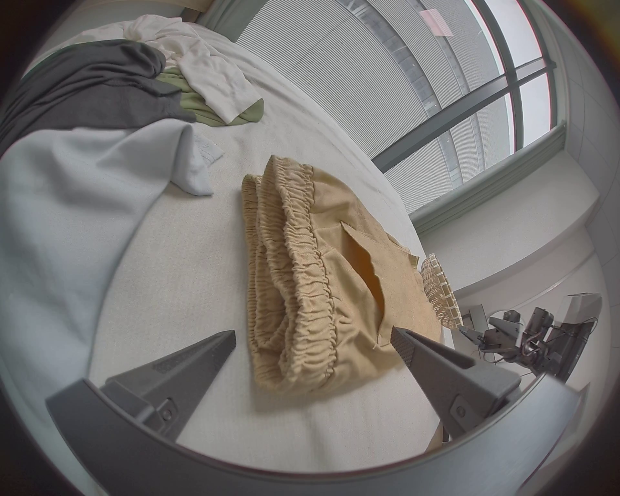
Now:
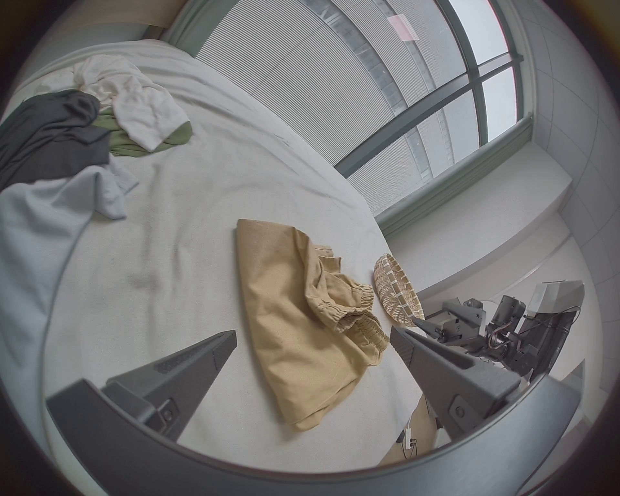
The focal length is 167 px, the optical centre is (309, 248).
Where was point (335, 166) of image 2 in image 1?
[373, 161]
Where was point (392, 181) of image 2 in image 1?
[426, 180]
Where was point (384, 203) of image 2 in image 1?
[416, 202]
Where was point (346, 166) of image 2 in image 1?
[380, 163]
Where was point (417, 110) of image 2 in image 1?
[452, 111]
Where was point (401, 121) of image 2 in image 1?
[436, 123]
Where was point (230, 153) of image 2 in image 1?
[301, 139]
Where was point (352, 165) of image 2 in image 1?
[386, 163]
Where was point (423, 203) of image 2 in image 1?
[455, 205]
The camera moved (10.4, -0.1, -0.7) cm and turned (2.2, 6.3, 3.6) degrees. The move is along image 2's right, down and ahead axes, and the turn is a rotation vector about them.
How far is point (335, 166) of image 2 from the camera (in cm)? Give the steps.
In image 1: (373, 161)
Lens distortion: too large to triangulate
Depth ≈ 136.2 cm
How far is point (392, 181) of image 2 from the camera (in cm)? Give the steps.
In image 1: (426, 180)
Lens distortion: too large to triangulate
Depth ≈ 142.9 cm
